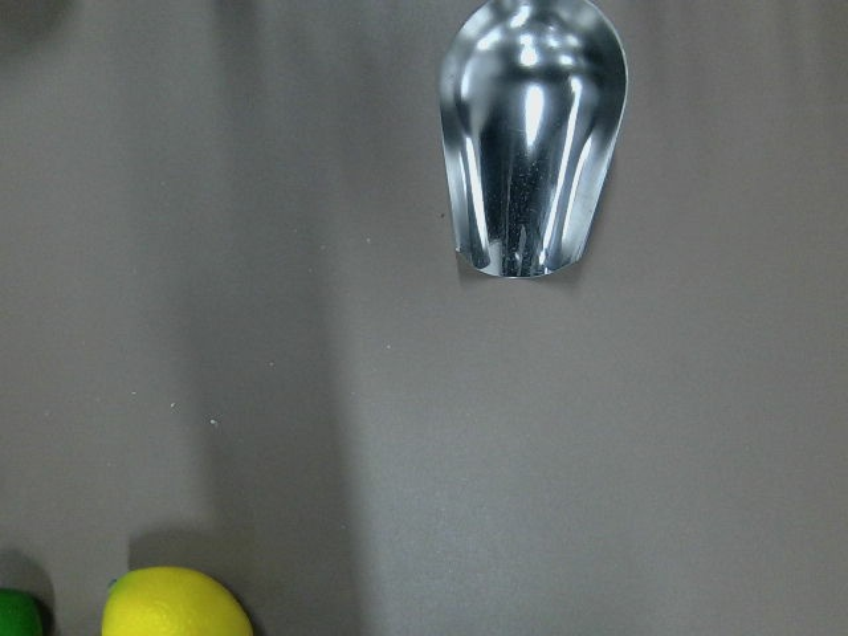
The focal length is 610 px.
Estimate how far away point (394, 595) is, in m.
0.370
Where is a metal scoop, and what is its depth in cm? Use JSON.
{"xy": [534, 69], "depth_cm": 32.4}
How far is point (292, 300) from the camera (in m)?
0.362
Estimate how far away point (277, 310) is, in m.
0.362
